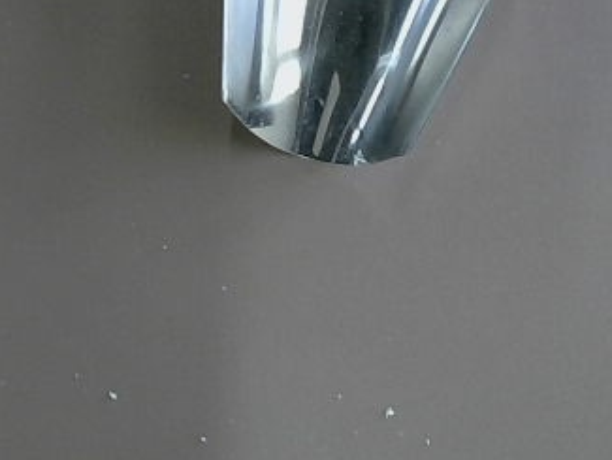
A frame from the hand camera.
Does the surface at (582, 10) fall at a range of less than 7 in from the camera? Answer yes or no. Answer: no
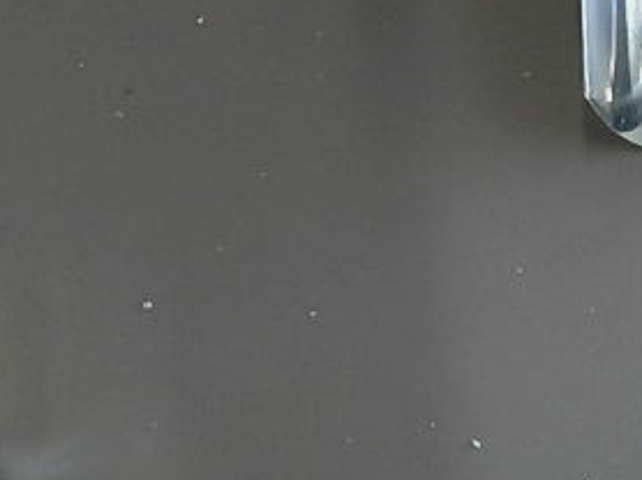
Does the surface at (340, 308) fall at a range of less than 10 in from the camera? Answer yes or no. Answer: no
